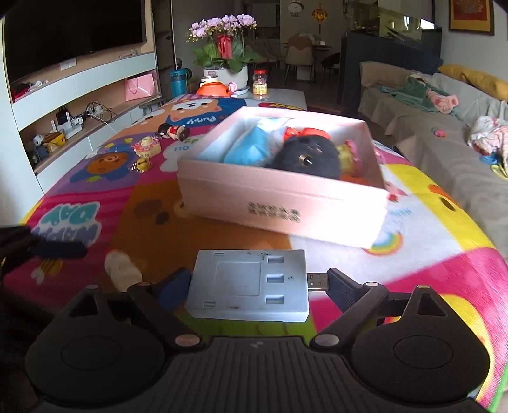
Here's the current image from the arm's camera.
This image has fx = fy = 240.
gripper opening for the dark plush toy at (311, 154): 5.3 cm.
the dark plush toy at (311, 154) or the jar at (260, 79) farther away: The jar.
